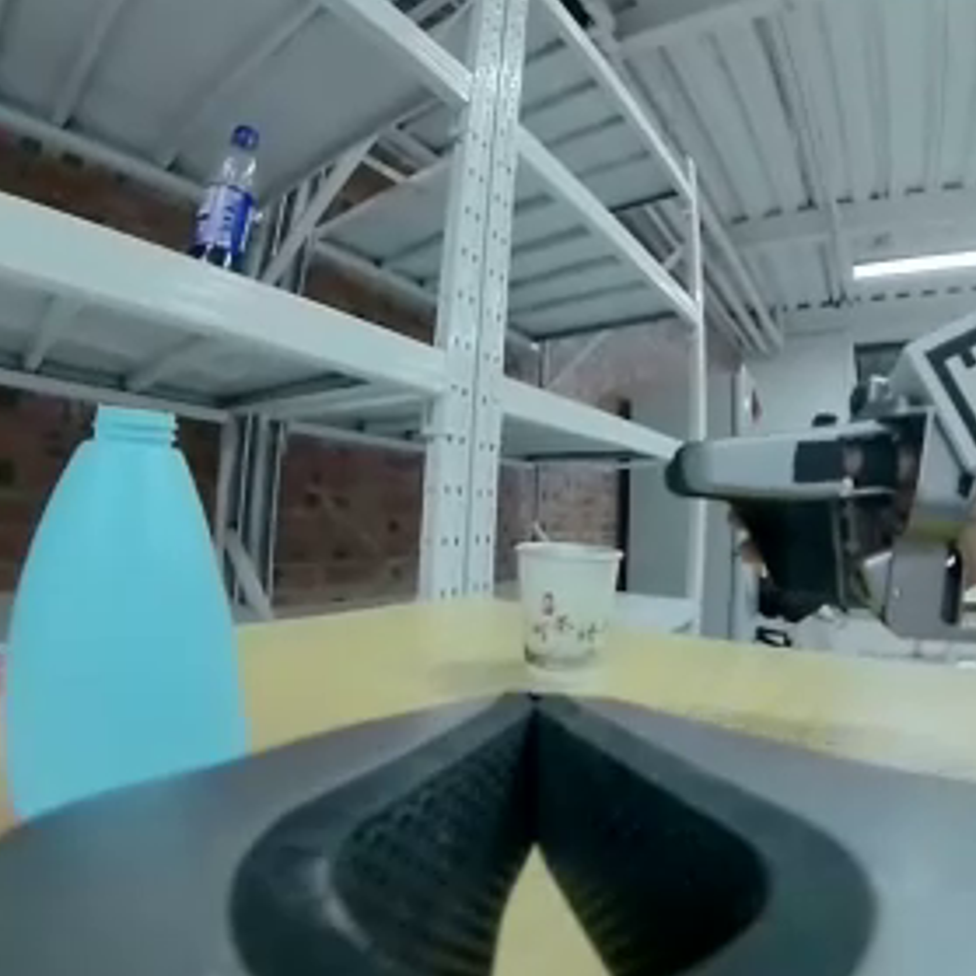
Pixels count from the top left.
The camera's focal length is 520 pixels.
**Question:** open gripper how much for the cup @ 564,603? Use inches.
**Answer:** 2.5 in.

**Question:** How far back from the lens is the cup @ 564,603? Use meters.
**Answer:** 0.342 m.

